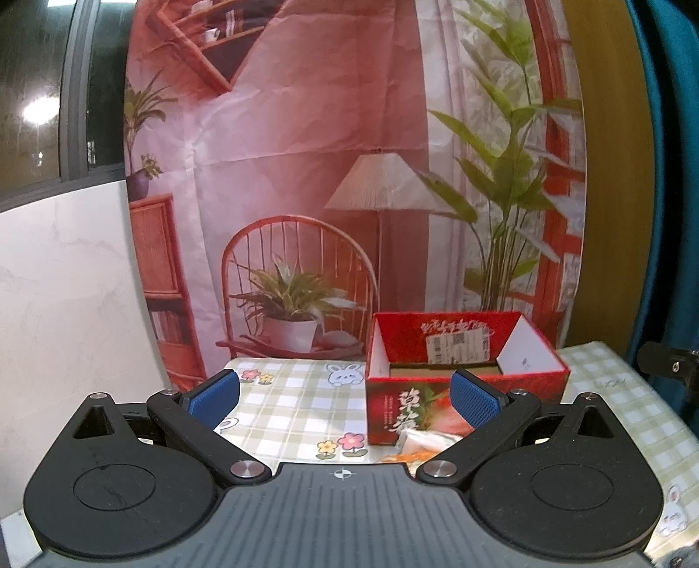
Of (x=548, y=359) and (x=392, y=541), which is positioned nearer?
(x=392, y=541)

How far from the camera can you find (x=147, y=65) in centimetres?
56.7

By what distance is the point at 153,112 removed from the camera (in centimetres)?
62.1

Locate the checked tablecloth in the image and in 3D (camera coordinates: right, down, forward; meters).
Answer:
(297, 402), at (-0.090, 0.211, 0.583)

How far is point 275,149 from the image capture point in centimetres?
63.3

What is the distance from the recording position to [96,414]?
7.1 centimetres

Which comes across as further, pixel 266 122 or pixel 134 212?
pixel 134 212

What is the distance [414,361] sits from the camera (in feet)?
2.082

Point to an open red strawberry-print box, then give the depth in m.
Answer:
[411,397], 0.427 m

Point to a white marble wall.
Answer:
[66,285]

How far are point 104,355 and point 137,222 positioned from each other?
48.8 cm

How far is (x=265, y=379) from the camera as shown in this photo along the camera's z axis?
66.2 cm

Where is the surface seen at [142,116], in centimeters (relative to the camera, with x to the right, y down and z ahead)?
(-53.7, -46.7, 62.7)

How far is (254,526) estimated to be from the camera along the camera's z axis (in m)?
0.041

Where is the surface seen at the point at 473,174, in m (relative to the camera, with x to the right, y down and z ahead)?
(0.276, -0.251, 0.612)

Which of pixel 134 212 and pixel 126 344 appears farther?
pixel 126 344

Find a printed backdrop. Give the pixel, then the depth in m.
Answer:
[349, 174], 0.629 m

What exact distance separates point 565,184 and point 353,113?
1.668 feet

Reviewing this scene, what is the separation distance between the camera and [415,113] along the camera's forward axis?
1.862 feet

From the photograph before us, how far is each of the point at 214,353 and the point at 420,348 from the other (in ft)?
1.877

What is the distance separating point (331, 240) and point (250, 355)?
0.383m
